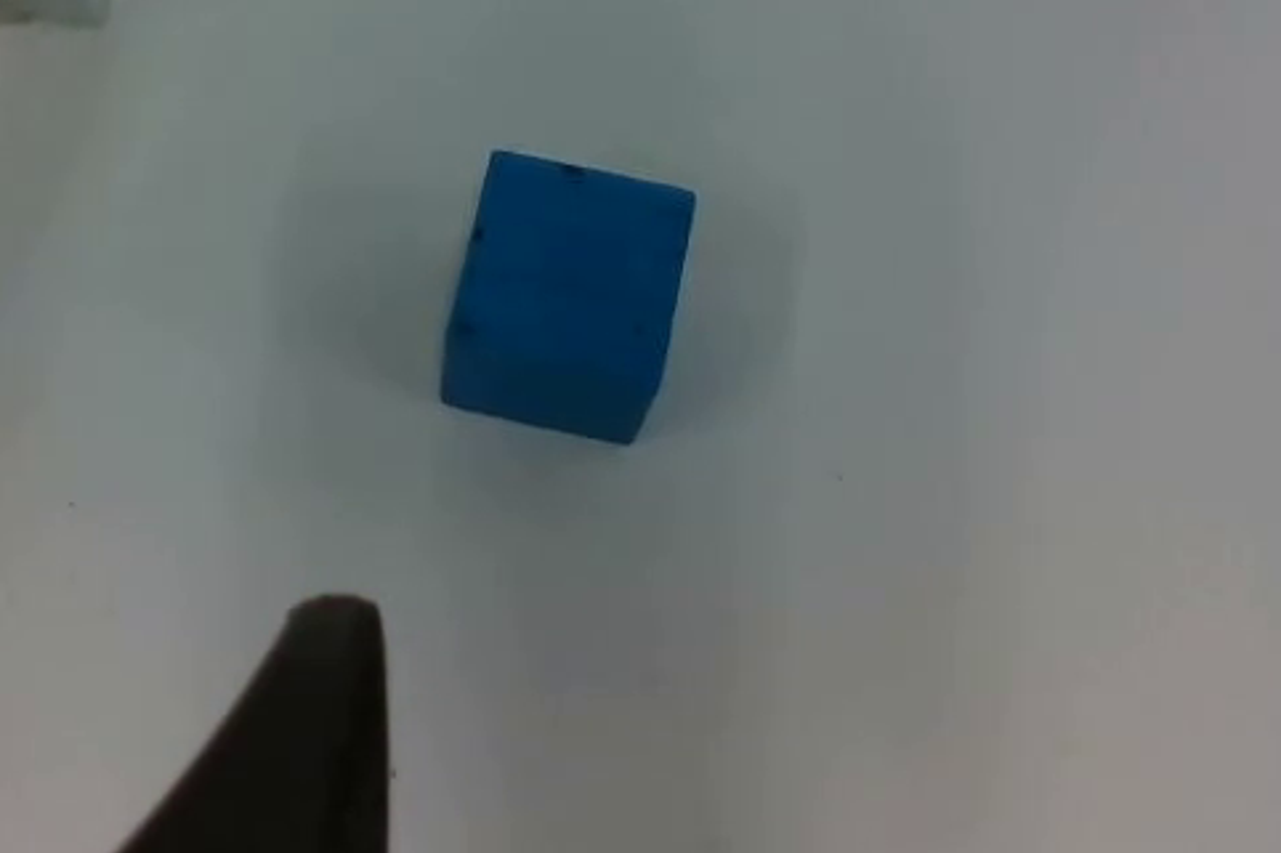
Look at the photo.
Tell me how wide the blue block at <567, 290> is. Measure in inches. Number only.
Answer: 2.0
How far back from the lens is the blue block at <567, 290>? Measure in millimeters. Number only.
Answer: 369
